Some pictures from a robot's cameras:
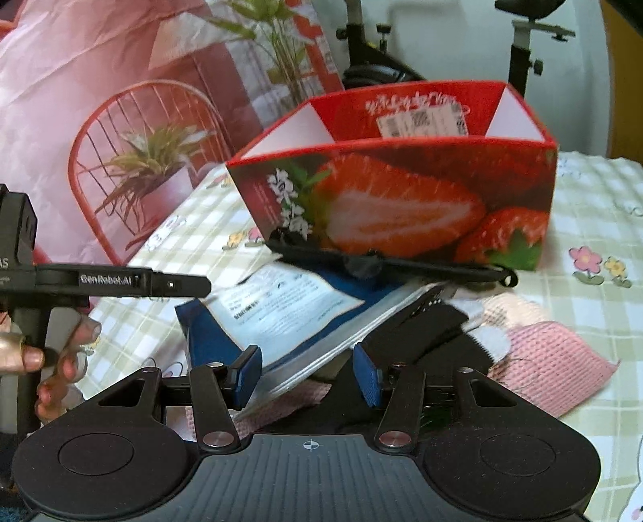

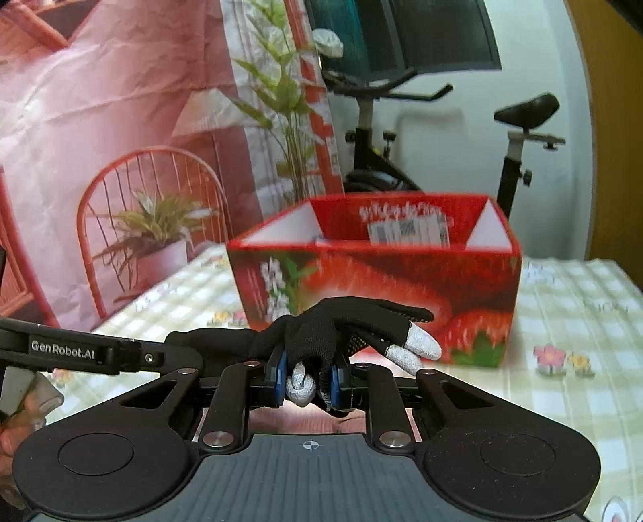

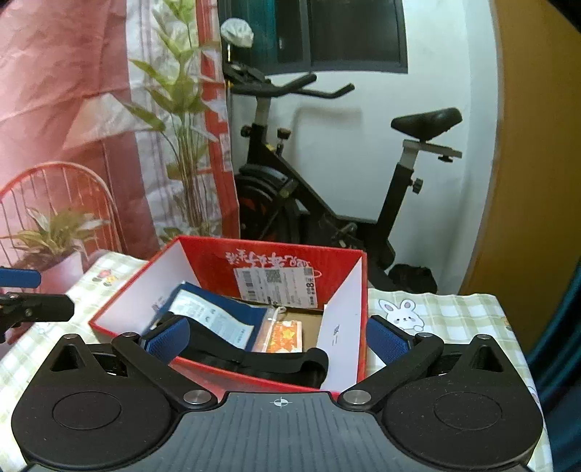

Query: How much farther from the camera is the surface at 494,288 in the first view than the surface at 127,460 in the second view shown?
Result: 18.8 centimetres
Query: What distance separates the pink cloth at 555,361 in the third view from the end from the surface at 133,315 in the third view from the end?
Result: approx. 48.6 centimetres
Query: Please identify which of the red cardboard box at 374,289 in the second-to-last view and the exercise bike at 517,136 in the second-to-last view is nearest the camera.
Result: the red cardboard box
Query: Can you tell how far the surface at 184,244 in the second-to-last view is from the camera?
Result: approx. 73.0 centimetres
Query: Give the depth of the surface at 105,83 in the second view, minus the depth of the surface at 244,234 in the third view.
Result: -79.8 centimetres
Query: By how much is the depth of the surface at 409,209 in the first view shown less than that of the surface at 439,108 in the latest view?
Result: 60.3 centimetres
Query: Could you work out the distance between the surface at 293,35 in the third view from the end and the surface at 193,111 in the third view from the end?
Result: approx. 43.5 centimetres
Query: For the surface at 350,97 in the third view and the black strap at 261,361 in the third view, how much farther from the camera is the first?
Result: approx. 73.1 centimetres
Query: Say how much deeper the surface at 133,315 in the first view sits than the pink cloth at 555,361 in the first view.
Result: approx. 26.2 centimetres
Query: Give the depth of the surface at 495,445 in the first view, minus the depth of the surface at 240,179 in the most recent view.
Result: -110.0 centimetres
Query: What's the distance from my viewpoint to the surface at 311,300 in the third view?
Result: approx. 42.8 centimetres
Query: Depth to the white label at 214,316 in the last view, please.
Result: approx. 38.1 centimetres
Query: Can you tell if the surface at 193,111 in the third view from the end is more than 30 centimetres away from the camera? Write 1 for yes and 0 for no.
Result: 1
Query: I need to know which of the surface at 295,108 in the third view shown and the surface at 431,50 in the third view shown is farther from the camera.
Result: the surface at 295,108 in the third view shown
